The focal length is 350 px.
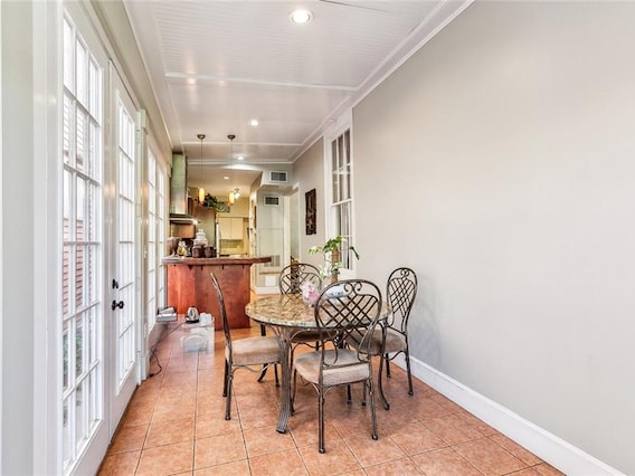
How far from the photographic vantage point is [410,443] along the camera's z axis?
7.20 feet

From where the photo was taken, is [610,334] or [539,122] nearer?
[610,334]

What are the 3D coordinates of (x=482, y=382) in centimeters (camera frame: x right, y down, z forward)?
(115, 101, 247)

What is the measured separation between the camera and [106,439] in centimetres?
205

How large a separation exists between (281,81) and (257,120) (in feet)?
4.30

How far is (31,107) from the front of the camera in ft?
3.86

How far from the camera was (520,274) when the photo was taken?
2175mm

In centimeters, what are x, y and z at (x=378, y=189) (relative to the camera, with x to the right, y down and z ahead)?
(66, -53, 384)

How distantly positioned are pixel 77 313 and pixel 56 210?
0.57 m

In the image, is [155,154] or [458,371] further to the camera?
[155,154]

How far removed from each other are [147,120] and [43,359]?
106 inches

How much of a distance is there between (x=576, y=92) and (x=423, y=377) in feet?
7.85

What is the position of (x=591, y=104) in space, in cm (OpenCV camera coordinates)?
(138, -67, 178)

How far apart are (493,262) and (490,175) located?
0.58 metres

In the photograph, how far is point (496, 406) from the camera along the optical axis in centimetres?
234

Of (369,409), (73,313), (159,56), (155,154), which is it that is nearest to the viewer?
(73,313)

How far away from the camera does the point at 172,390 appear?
2.95m

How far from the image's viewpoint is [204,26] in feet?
8.88

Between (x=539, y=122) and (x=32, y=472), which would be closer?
(x=32, y=472)

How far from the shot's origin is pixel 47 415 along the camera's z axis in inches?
50.3

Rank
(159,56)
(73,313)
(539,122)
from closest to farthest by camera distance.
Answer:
(73,313) → (539,122) → (159,56)

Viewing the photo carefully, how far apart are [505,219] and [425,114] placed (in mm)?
1240

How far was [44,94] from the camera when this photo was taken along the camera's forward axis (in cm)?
124
